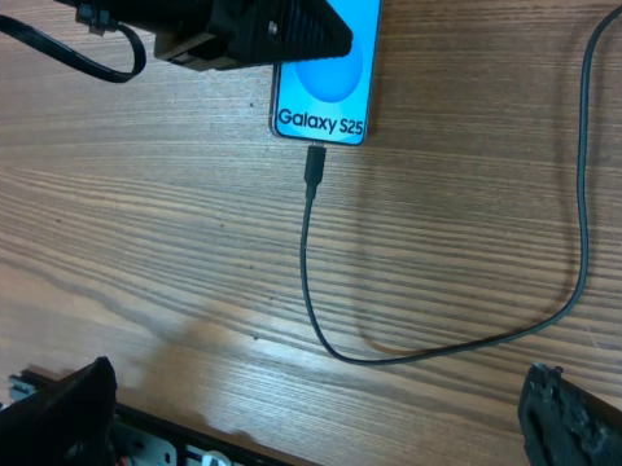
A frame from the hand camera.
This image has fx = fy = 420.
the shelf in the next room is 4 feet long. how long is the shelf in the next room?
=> the shelf is 4 feet long.
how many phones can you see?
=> just one
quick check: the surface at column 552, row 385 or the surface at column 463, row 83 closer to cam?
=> the surface at column 552, row 385
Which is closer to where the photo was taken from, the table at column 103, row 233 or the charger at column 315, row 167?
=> the charger
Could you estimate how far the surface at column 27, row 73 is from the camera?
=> 16.7 in
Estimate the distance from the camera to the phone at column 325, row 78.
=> 10.3 in
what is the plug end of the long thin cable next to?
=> it's right by the bottom edge of the phone.
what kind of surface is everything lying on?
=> a brown wood-grain surface
